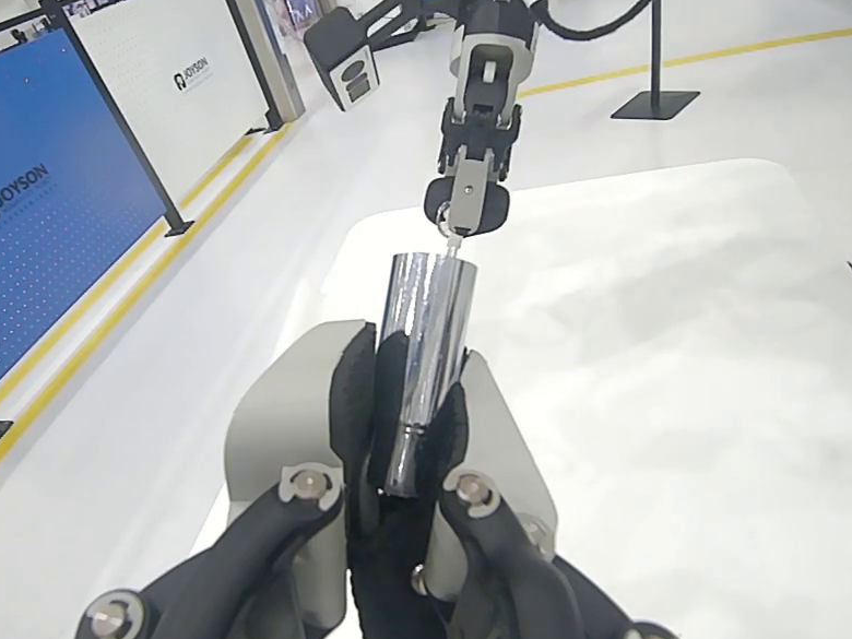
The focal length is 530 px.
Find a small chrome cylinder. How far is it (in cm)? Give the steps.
Location: (421, 355)
Edges: (400, 496), (436, 254)
Apparent span = √((436 - 400)² + (496 - 254)²) = 245 px
Actual span ≈ 5.2 cm
Depth = focal length · actual span / apparent span = 530 · 5.2 / 245 = 11.2 cm
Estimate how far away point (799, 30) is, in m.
2.41
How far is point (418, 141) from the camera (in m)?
2.79
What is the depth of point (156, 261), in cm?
272.1
